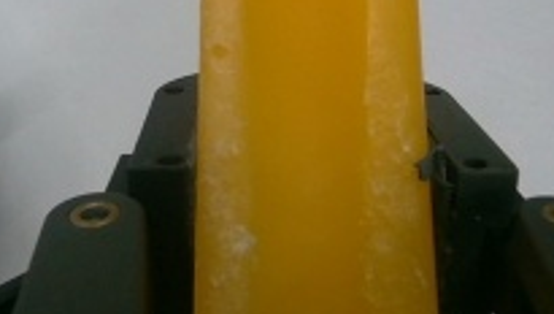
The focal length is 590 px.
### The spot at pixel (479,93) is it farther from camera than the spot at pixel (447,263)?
Yes

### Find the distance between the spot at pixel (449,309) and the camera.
It's roughly 3.4 inches from the lens.

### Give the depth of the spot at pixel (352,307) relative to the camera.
About 3.0 inches.

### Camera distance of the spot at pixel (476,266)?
That's 3.3 inches.

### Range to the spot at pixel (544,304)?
It's roughly 2.7 inches from the lens.

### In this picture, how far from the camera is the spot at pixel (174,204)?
Approximately 3.2 inches.

